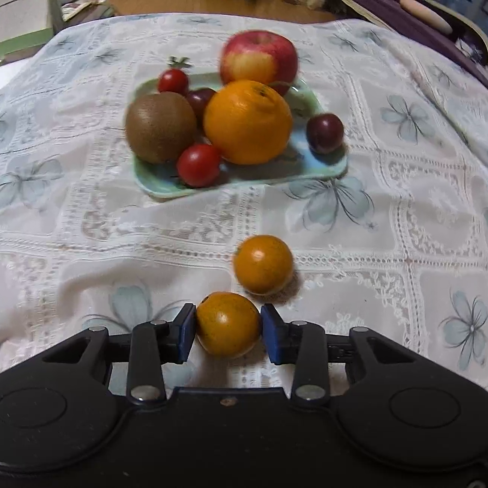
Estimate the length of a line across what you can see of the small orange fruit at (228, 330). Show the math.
Physical span ≈ 3.5 cm
Edge pixels: (228, 292), (228, 358)
Span in the image = 358 − 292 = 66 px
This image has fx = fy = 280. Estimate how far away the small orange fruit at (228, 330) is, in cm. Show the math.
Depth = focal length × physical span ÷ span in the image = 280 × 3.5 ÷ 66 = 14.8 cm
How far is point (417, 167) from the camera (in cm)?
24.2
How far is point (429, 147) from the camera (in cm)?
25.2
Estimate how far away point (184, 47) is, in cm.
31.4
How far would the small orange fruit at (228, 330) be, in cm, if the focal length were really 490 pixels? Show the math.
Depth = focal length × physical span ÷ span in the image = 490 × 3.5 ÷ 66 = 26.0 cm
